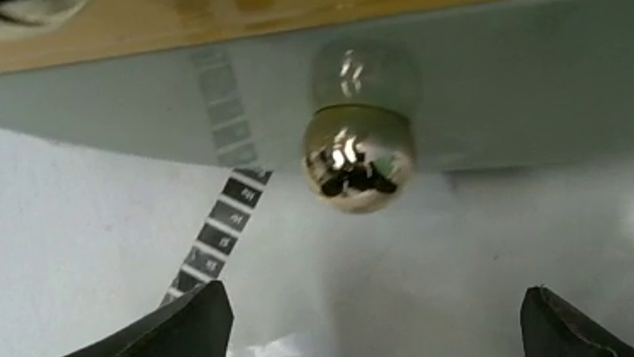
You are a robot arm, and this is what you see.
- Distance, please: fingertips to the small brass knob at pixel x=357, y=147.
- 4.7 cm
